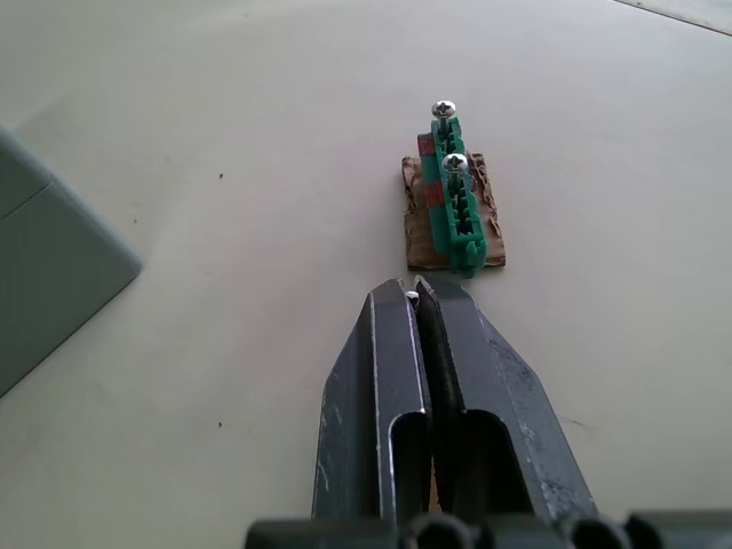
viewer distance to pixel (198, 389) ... 4.1 in
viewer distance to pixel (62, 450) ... 4.0 in
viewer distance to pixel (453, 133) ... 4.6 in
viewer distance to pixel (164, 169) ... 5.5 in
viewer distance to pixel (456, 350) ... 2.7 in
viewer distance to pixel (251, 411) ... 4.0 in
